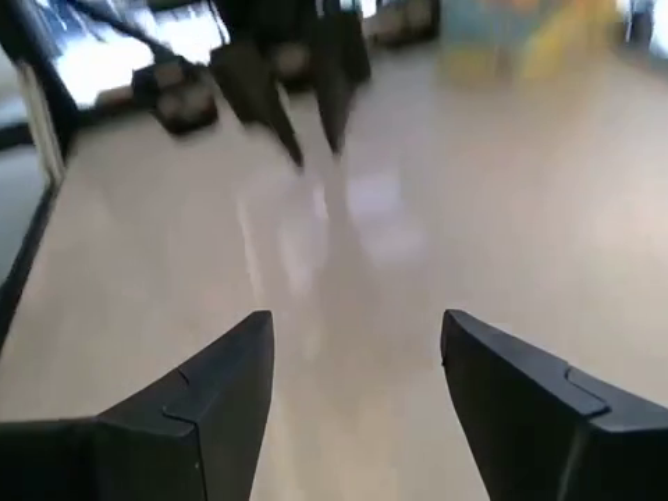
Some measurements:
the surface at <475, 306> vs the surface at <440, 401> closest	surface at <440, 401>
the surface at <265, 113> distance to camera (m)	0.232
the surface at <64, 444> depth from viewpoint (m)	0.035
